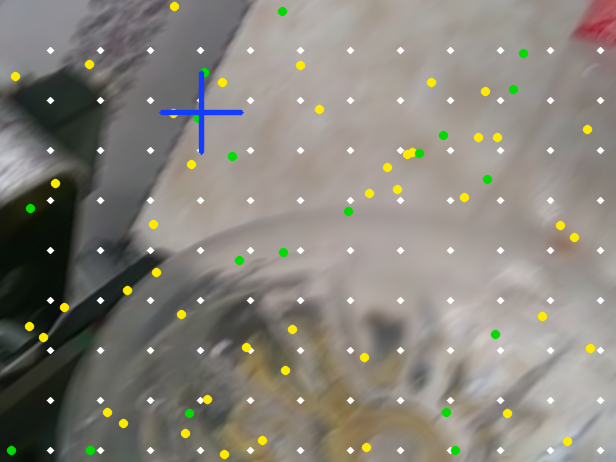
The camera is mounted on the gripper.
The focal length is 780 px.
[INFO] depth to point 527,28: 45.5 cm
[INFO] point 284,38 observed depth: 63.8 cm
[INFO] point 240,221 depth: 60.8 cm
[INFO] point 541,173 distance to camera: 41.5 cm
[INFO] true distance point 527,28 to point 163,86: 39.7 cm
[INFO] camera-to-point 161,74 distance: 74.2 cm
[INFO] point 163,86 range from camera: 74.7 cm
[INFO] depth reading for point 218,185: 64.4 cm
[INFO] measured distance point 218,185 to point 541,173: 30.3 cm
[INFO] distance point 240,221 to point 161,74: 21.2 cm
